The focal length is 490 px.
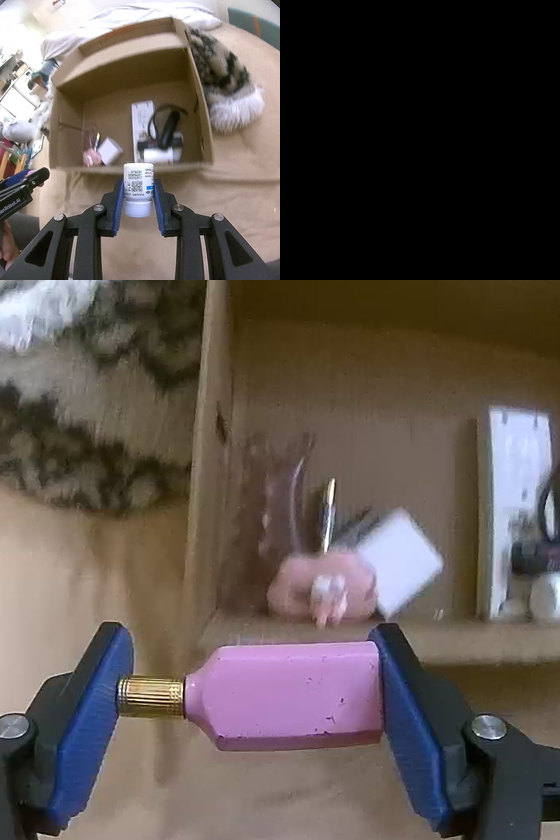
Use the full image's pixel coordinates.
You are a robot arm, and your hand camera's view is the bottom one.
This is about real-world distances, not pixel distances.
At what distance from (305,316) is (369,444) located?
8.6 centimetres

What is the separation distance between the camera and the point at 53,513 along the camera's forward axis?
0.891 feet

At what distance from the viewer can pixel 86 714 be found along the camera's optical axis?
0.081m

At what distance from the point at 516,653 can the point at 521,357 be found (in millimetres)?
206

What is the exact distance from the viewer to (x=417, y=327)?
26.5 centimetres

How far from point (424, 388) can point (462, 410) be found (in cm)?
2.7

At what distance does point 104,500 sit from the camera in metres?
0.271

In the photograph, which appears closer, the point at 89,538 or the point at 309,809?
the point at 309,809

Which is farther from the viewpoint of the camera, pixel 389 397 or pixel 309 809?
pixel 389 397

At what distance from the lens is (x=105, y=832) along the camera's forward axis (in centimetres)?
20.4

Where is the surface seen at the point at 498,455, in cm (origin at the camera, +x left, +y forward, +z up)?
(-12.5, 25.2, 5.6)

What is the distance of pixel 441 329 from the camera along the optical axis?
264 millimetres

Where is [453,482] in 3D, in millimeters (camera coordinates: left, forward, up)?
(-103, 271, 43)

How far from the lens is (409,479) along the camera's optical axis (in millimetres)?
270

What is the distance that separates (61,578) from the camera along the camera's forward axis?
25.5 cm

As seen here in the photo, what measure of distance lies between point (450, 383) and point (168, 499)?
0.609 feet

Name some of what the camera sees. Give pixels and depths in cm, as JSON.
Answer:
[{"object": "cardboard box", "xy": [203, 408], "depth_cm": 16.5}]

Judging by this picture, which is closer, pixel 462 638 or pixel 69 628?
pixel 462 638
